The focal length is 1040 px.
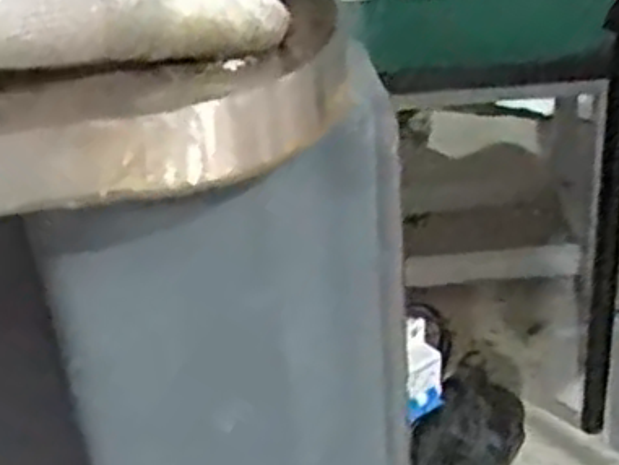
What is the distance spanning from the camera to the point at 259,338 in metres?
0.212

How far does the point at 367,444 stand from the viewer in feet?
0.845

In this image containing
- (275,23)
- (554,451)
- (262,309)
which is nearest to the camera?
(262,309)

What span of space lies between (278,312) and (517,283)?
96.3 cm

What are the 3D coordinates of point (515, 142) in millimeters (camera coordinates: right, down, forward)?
(300, -131, 1500)

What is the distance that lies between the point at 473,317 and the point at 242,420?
3.074 feet

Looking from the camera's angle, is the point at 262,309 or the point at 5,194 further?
the point at 262,309

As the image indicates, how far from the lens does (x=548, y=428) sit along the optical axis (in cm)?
98.4

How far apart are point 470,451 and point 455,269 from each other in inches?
21.12

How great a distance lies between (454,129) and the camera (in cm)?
158.7

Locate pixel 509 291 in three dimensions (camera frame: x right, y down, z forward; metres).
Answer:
(0.222, 0.066, 1.141)

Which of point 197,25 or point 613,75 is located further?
point 613,75

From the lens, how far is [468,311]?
1.144 m

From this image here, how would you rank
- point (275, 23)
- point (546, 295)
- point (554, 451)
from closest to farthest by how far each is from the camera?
point (275, 23) → point (554, 451) → point (546, 295)

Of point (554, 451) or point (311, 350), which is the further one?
point (554, 451)

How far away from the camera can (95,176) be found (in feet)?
0.569

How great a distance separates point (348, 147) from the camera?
206 millimetres

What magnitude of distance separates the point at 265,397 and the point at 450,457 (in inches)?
17.01

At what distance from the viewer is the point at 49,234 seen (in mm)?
195

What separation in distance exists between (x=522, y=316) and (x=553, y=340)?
0.140 ft

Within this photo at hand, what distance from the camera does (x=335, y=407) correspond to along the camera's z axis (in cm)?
23.9

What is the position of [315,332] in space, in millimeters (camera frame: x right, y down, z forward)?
(1, 21, 219)

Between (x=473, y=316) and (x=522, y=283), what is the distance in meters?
0.066
